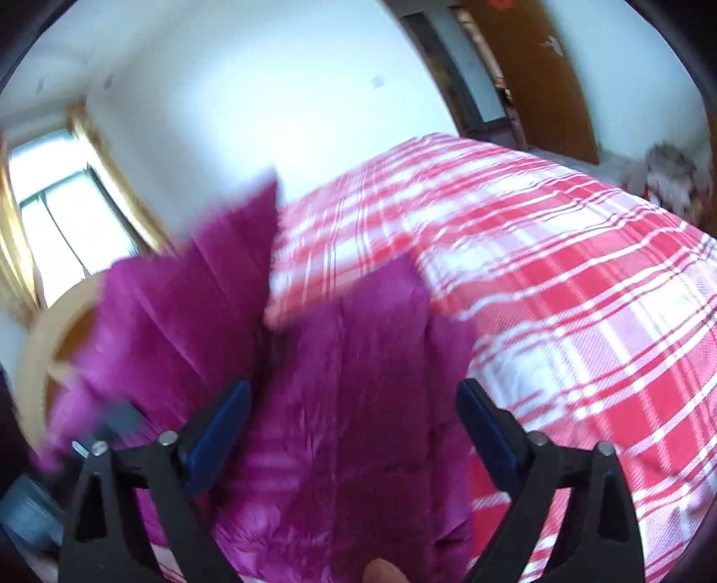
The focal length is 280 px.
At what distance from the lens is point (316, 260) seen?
47.6 cm

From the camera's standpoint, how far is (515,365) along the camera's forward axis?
0.16 m

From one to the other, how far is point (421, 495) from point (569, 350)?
13.7 centimetres

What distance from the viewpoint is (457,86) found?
2.34 m

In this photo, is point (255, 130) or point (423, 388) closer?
point (423, 388)

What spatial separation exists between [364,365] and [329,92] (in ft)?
6.40

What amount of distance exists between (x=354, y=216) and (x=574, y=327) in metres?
0.49

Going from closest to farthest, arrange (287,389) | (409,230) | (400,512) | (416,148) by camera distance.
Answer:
(400,512)
(287,389)
(409,230)
(416,148)

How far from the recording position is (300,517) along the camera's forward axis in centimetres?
14.6

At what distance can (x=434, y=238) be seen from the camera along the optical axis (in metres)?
0.34

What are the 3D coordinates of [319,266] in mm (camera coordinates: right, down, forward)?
(-54, -64, 452)

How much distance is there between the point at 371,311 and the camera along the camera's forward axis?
0.27 meters

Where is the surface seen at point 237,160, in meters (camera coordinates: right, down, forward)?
(-0.855, -1.075, 1.707)

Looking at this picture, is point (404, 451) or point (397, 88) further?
point (397, 88)

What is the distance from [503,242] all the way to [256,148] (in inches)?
77.16

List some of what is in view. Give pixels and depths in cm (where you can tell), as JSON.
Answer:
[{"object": "wooden headboard", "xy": [41, 341]}, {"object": "jacket", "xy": [350, 404], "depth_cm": 20.5}, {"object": "window", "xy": [58, 215]}, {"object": "plaid bed cover", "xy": [560, 292], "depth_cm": 17.8}]

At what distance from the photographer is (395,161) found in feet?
2.67

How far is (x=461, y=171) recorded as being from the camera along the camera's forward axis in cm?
47.4
